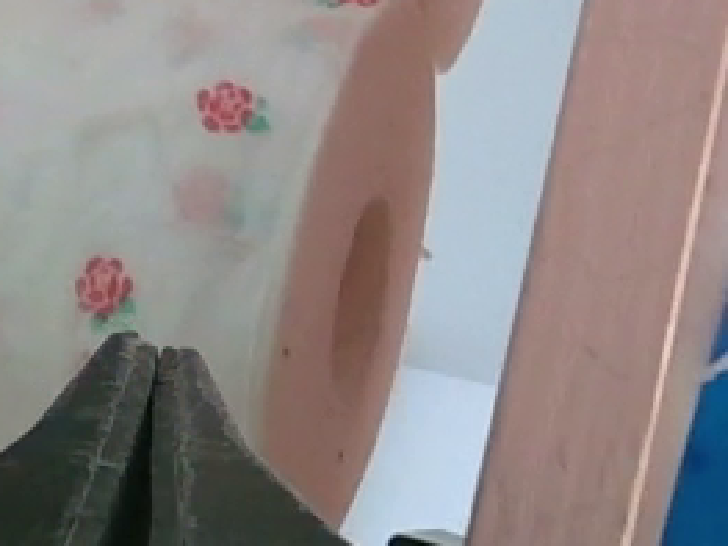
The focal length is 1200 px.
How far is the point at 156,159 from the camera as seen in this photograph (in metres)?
0.18

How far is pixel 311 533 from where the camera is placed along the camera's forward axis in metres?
0.09

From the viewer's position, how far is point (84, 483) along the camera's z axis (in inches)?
3.68

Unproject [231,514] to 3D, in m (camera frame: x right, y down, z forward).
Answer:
(-0.010, 0.018, 0.089)

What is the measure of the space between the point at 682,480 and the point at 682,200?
5.3cm

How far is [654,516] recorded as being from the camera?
5.46 inches

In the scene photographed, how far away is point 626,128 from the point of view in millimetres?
130

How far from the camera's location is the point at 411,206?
0.822 ft

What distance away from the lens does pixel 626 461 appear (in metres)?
0.13

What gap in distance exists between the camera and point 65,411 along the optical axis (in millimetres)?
112

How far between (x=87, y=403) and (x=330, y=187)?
8.0cm

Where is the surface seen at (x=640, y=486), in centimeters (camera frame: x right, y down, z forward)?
(2.7, 2.1, 12.5)

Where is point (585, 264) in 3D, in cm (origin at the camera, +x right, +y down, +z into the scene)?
(2.2, -0.1, 12.9)

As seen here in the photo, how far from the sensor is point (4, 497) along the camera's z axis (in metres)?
0.09
